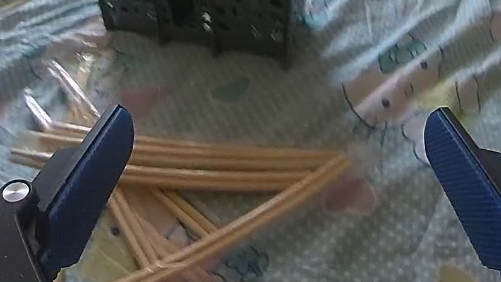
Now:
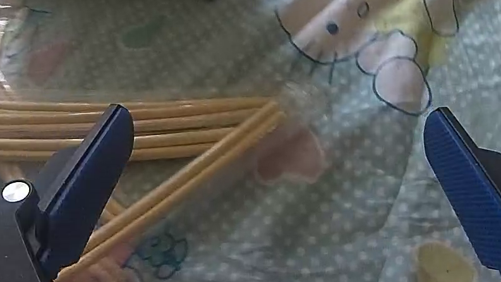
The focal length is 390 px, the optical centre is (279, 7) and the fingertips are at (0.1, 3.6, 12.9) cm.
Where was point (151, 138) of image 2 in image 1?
[240, 174]
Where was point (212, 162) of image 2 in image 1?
[292, 198]
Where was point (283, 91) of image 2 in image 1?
[348, 149]
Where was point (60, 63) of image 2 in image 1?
[153, 105]
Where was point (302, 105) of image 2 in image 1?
[361, 160]
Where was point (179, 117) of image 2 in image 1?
[264, 161]
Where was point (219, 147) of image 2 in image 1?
[298, 186]
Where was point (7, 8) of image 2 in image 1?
[93, 46]
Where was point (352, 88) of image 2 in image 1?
[398, 150]
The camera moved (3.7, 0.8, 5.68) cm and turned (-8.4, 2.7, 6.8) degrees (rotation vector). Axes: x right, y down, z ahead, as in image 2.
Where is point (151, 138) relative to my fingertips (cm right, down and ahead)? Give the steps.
Same point in image 1: (240, 174)
Lens distortion: too large to triangulate
Depth: about 15.9 cm
Right of the camera: about -5.6 cm
Down from the camera: about 5.8 cm
From the fingertips = (right, down, depth) - fingertips = (-5.6, 5.8, 15.9) - (0.1, 3.6, 12.9) = (-5.7, 2.2, 3.0) cm
Would closing now pinch that exact spot? no
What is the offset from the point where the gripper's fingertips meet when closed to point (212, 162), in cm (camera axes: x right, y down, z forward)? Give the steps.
Same point in image 1: (292, 198)
Lens distortion: too large to triangulate
Depth: about 14.9 cm
Right of the camera: about -2.7 cm
Down from the camera: about 6.4 cm
From the fingertips = (right, down, depth) - fingertips = (-2.7, 6.4, 14.9) - (0.1, 3.6, 12.9) = (-2.8, 2.8, 2.0) cm
Would closing now pinch that exact spot? no
